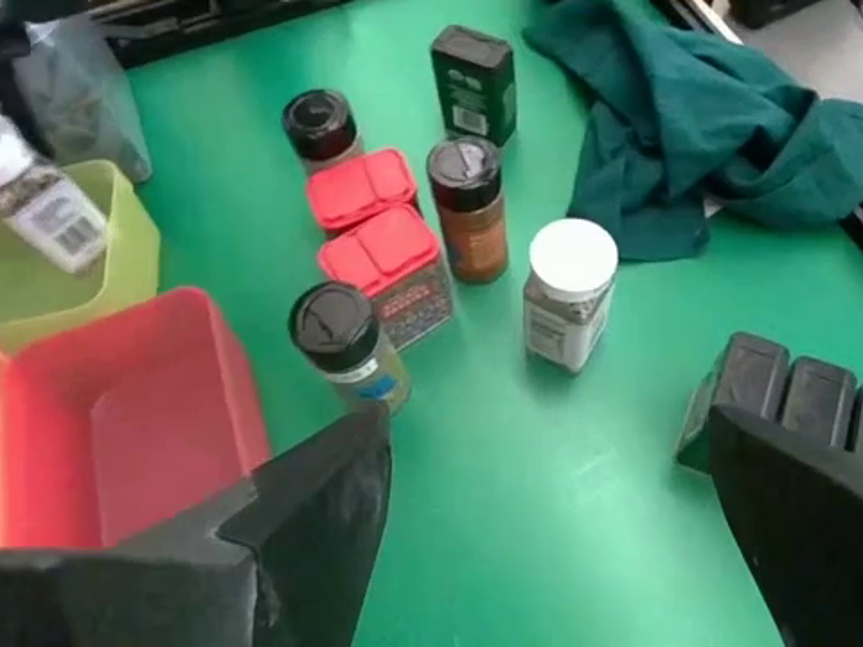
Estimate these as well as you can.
The brown jar at (464, 169) sits 258 millimeters from the gripper's fingertips.
For the tool tip to get to the dark green cloth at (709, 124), move it 134 millimeters to the right, 46 millimeters up and 328 millimeters forward.
To bring the tool in line with the dark-lidded jar at (340, 340), nudge it left.
Counting only the direction the gripper points, the dark-lidded jar at (340, 340) is ahead of the jaw tips by 177 millimeters.
